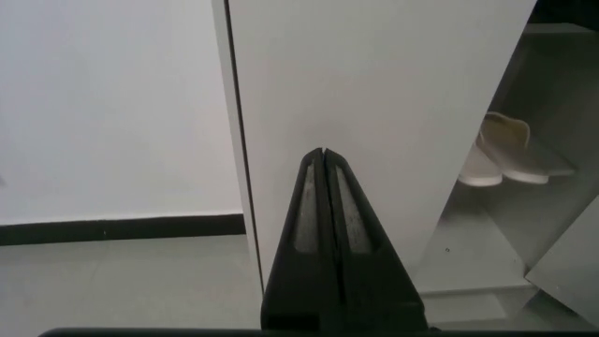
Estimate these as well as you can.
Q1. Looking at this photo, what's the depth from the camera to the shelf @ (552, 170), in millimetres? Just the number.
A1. 419

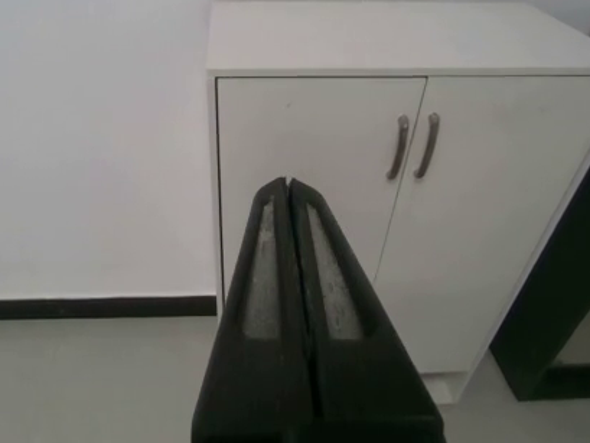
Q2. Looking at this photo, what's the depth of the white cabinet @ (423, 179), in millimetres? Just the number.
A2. 604

